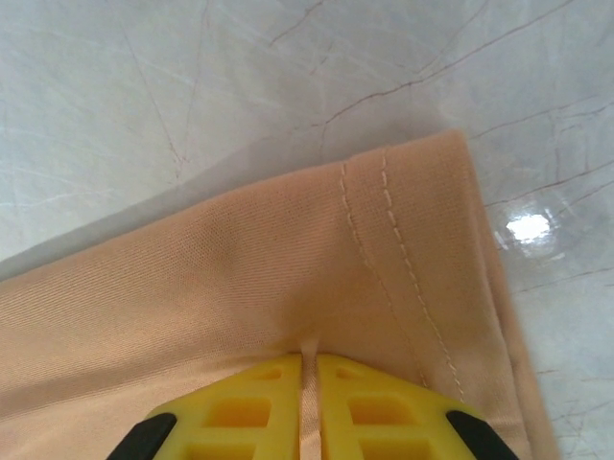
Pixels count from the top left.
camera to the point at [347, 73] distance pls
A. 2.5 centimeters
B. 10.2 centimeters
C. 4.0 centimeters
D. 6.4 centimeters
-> D
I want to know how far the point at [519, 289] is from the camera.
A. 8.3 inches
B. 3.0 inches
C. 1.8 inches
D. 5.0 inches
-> B
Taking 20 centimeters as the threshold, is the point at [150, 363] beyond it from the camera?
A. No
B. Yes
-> A
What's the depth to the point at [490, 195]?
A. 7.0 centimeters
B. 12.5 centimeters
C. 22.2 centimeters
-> A
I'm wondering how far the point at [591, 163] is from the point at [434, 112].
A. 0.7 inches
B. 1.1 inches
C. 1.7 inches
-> B
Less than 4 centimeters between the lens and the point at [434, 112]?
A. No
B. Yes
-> A
